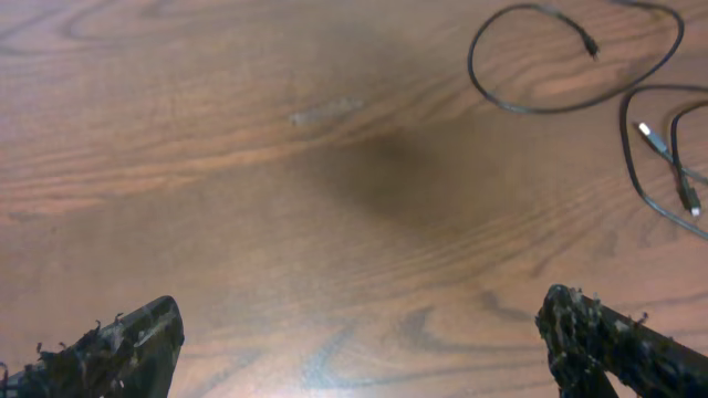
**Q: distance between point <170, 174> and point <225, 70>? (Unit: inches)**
5.4 inches.

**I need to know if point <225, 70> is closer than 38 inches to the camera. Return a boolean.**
True

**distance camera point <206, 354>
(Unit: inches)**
12.7 inches.

